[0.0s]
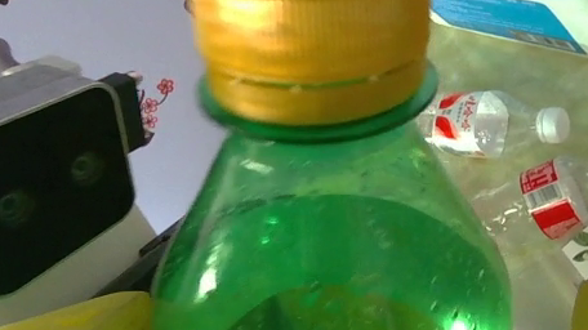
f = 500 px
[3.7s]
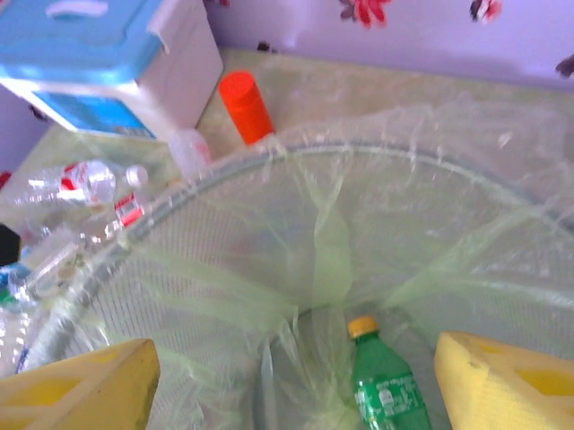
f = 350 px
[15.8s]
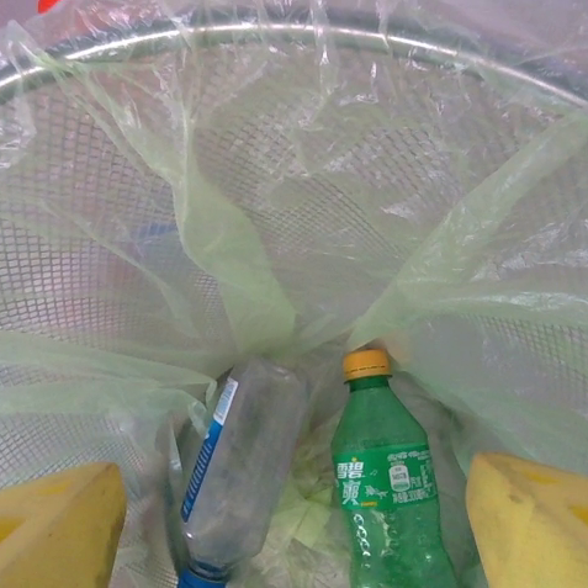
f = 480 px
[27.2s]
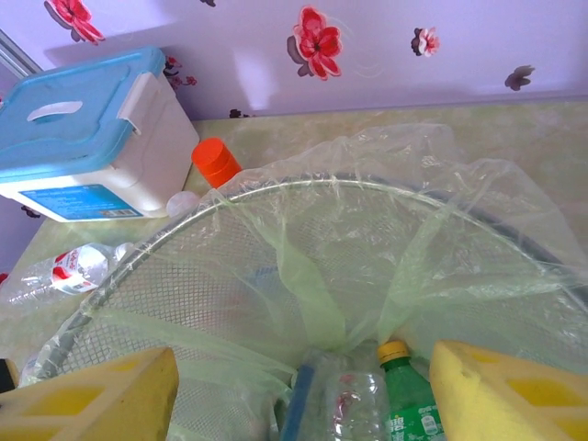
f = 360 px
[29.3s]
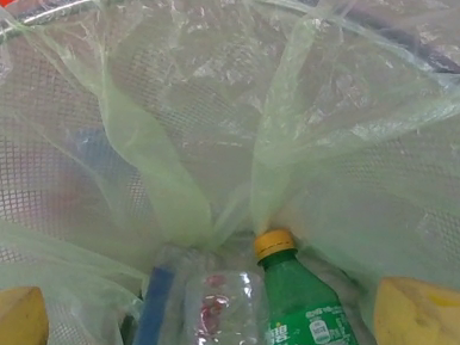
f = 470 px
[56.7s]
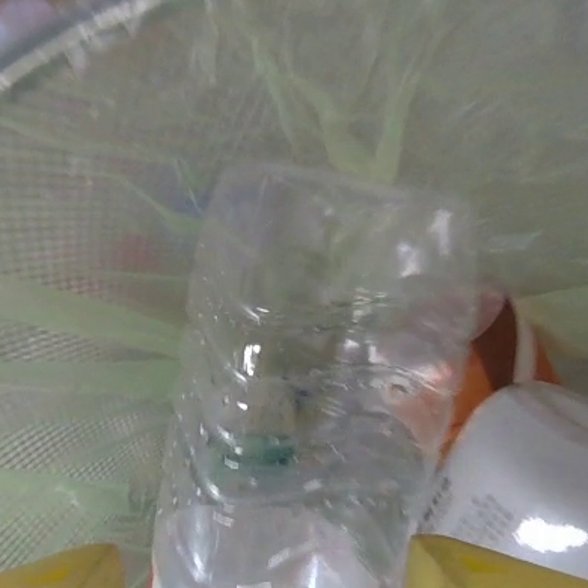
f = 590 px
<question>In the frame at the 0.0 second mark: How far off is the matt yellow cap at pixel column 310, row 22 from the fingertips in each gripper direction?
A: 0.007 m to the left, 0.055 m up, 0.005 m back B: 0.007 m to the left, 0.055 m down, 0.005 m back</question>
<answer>A</answer>
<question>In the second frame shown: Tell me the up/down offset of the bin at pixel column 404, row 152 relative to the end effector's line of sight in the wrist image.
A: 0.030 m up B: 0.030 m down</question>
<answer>A</answer>
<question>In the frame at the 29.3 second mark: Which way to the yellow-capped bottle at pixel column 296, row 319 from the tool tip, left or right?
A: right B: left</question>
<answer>A</answer>
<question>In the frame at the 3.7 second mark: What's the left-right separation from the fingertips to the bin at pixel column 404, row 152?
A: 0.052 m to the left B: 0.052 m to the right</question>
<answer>B</answer>
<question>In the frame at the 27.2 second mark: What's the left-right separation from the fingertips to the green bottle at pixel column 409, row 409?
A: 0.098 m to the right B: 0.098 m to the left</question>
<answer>A</answer>
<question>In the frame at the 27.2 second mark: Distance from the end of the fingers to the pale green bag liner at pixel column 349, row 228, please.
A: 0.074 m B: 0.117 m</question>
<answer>B</answer>
